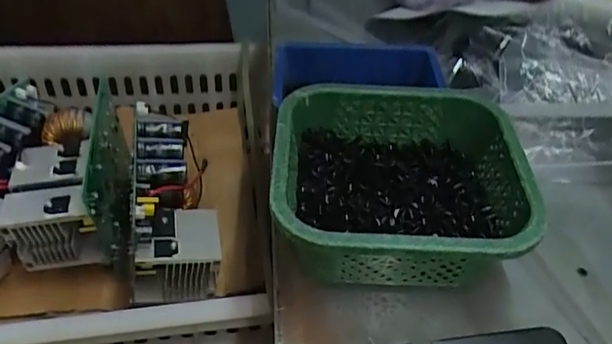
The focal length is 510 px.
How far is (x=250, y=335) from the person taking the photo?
488 millimetres

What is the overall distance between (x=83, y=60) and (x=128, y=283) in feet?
1.338

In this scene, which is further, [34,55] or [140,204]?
[34,55]

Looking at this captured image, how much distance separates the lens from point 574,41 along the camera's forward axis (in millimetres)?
429

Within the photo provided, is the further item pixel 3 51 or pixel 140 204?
pixel 3 51

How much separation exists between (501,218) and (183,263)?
0.250 metres

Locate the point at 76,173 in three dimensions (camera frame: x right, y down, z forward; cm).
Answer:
(-19.5, 0.2, 43.3)

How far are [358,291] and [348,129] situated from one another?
132 millimetres

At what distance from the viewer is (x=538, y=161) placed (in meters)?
0.441

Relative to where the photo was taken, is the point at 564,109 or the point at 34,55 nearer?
the point at 564,109

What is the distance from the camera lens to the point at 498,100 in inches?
16.69

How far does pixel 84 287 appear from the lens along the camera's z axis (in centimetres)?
47.5

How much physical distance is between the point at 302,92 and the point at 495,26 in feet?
0.664

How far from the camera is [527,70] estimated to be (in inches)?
16.48

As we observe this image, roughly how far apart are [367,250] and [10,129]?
1.203ft

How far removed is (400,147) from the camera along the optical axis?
0.417m

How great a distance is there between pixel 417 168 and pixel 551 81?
13.1 cm

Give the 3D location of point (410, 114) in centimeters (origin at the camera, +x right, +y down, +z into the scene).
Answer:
(8.2, -4.5, 39.9)

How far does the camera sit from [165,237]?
1.378ft

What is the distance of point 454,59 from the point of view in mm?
498

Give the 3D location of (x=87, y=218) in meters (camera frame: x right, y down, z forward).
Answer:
(-0.178, 0.038, 0.415)
